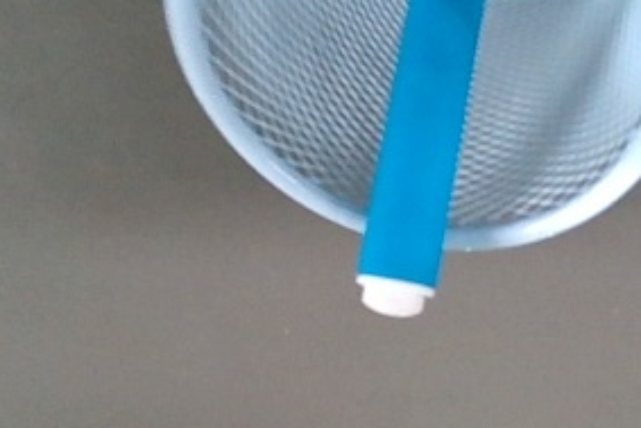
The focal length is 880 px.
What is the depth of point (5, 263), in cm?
38.1
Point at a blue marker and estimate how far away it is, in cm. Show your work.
Position in the image: (411, 202)
Opposite edges: (398, 66), (469, 79)
Apparent size = sqrt((469 - 398)^2 + (79 - 66)^2) = 72 px
Real size: about 1.3 cm
Distance = focal length * real size / apparent size = 880 * 1.3 / 72 = 15.9 cm
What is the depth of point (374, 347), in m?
0.379
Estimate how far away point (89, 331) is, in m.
0.410
